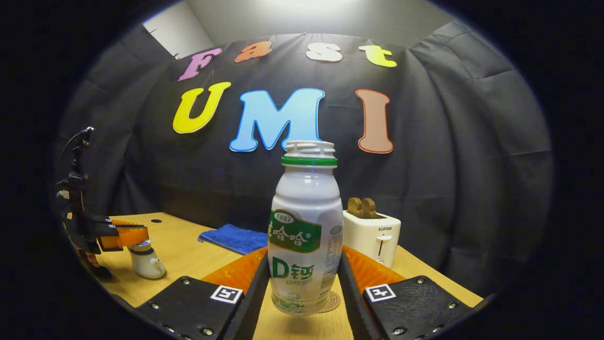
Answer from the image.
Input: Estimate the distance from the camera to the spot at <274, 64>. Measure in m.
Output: Roughly 0.582 metres
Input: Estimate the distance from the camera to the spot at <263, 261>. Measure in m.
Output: Roughly 0.107 metres
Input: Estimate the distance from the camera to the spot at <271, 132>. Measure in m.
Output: Roughly 0.510 metres
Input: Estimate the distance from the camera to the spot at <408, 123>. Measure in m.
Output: Roughly 0.515 metres
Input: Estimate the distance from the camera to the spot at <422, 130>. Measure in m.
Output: Roughly 0.490 metres
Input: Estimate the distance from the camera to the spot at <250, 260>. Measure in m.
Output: Roughly 0.107 metres
